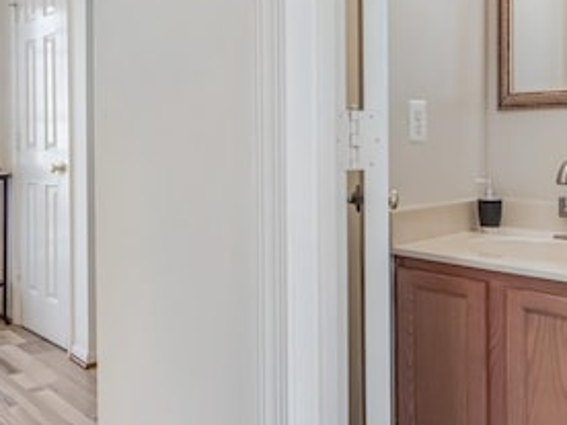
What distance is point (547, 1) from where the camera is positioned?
2.01 m

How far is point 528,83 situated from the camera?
6.81ft

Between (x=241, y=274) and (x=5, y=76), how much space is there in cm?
329

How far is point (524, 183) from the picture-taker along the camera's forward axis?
213cm

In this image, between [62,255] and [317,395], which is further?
[62,255]

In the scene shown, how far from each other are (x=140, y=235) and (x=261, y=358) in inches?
16.4

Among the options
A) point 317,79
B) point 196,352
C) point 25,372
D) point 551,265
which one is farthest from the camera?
point 25,372

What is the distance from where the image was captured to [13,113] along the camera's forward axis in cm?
362

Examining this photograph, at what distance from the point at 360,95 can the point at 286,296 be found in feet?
1.15

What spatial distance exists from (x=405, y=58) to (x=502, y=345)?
850 mm

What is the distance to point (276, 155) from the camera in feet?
3.07

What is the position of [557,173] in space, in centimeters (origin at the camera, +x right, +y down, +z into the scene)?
(86, -13, 197)

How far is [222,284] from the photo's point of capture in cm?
106

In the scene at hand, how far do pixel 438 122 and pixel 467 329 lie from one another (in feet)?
2.18

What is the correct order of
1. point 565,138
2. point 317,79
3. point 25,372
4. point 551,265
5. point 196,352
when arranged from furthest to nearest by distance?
point 25,372, point 565,138, point 551,265, point 196,352, point 317,79

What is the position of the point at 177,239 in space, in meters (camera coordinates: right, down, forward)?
(-0.20, 0.05, 1.16)

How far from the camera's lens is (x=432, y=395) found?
182 centimetres

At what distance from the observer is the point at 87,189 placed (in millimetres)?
2966

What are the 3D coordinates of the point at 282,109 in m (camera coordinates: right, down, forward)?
(0.00, -0.16, 0.92)

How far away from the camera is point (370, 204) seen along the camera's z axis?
1026 millimetres

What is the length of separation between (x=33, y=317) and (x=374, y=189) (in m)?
3.05

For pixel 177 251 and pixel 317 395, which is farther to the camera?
pixel 177 251
